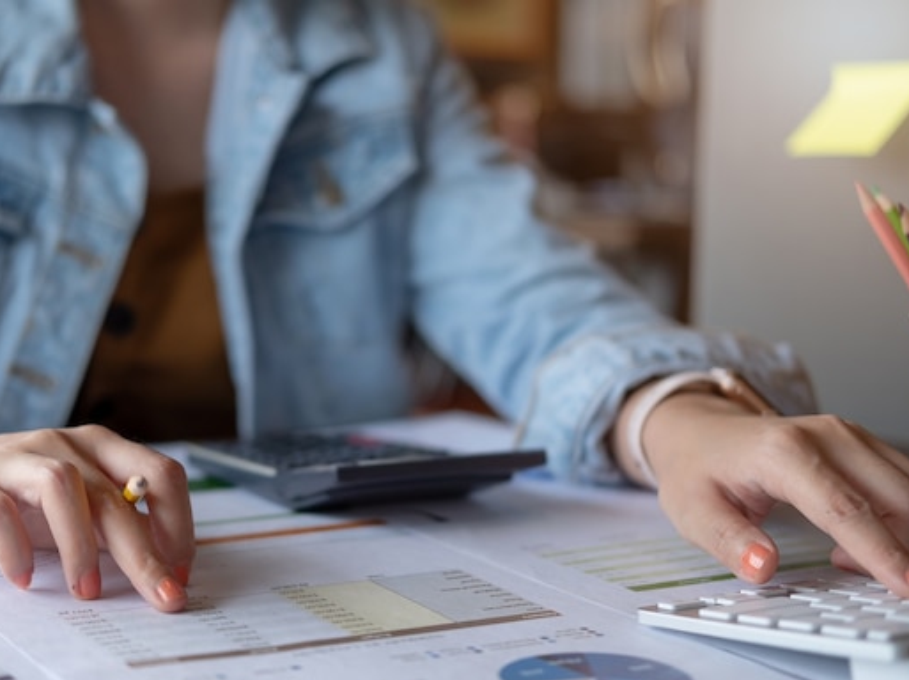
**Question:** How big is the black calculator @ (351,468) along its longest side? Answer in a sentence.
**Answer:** Based on the photo, the length of the black calculator @ (351,468) is estimated at 174 millimetres.

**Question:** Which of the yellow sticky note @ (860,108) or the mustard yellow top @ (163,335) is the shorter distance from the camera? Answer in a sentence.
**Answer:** When the yellow sticky note @ (860,108) and the mustard yellow top @ (163,335) are compared by distance to the camera, the closer is the yellow sticky note.

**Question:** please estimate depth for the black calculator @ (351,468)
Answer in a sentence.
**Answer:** Looking through the camera, the black calculator @ (351,468) is about 1014 millimetres away.

